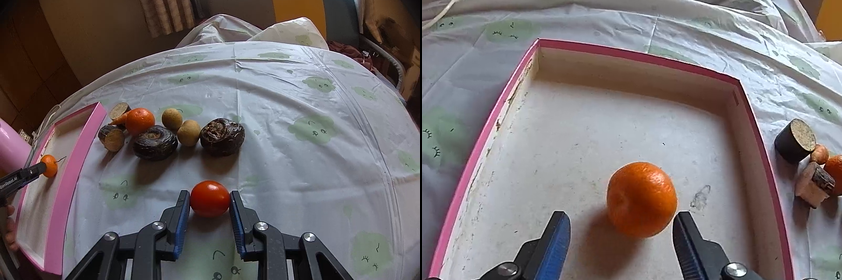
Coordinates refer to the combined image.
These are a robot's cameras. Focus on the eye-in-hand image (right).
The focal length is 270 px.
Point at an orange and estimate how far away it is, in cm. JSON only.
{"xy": [641, 199], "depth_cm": 12.6}
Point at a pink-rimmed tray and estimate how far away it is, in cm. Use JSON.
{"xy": [763, 142], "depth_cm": 17.7}
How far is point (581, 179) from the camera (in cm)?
16.9
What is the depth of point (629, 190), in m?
0.129
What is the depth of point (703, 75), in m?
0.223
